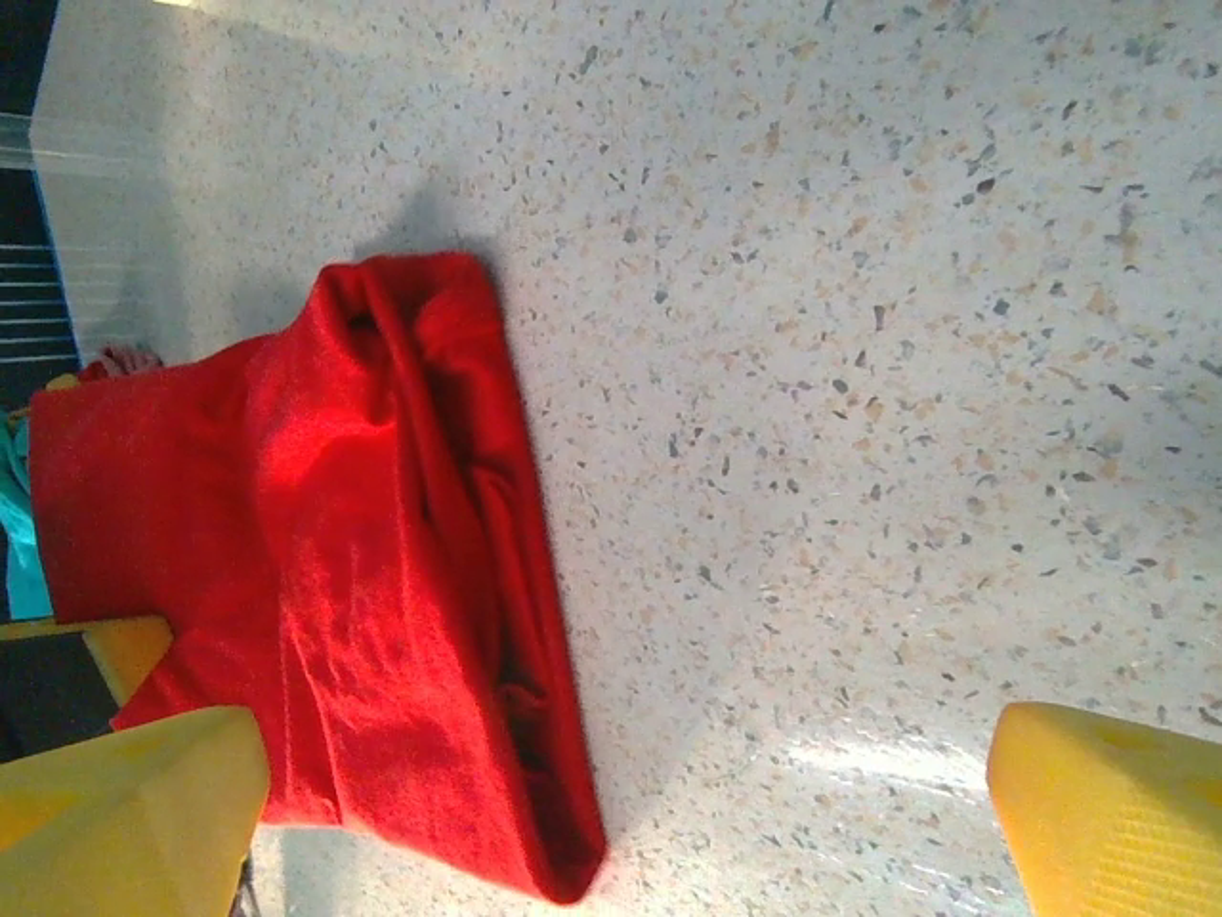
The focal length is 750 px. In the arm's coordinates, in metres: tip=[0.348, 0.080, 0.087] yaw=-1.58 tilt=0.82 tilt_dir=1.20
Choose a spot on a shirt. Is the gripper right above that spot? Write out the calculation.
Shirt: at (325, 574)
Where the gripper would land: (901, 584)
Error right in the image ≈ -0.178 m
Error up in the image ≈ -0.031 m
Image right, in the arm's axes = (cos(yaw), sin(yaw)) = (cos(-1.58), sin(-1.58)) = (-0.009, -1.000)
Image up, in the arm's axes = (-sin(yaw), cos(yaw)) = (1.000, -0.009)
Move = error right · image right + error up · image up = -0.178 · (-0.009, -1.000) + (-0.031) · (1.000, -0.009) = (-0.029, 0.178) m
Target = tip + move = (0.348, 0.080) + (-0.029, 0.178) = (0.319, 0.258) m
Length of the move = √((-0.029)² + 0.178²) = 0.180 m
Lined up (within 0.02 m)? 0.180 ≥ 0.02, so no
